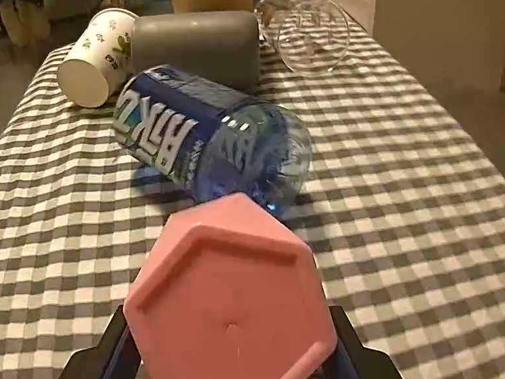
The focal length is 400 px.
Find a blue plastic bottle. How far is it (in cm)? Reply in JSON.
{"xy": [219, 141], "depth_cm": 19.4}
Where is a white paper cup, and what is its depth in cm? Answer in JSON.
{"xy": [92, 72], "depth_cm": 31.1}
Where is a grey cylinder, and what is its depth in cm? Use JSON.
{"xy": [216, 46], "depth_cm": 30.2}
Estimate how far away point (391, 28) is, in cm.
118.4
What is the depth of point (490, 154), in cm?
107.9
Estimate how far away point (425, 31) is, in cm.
117.9
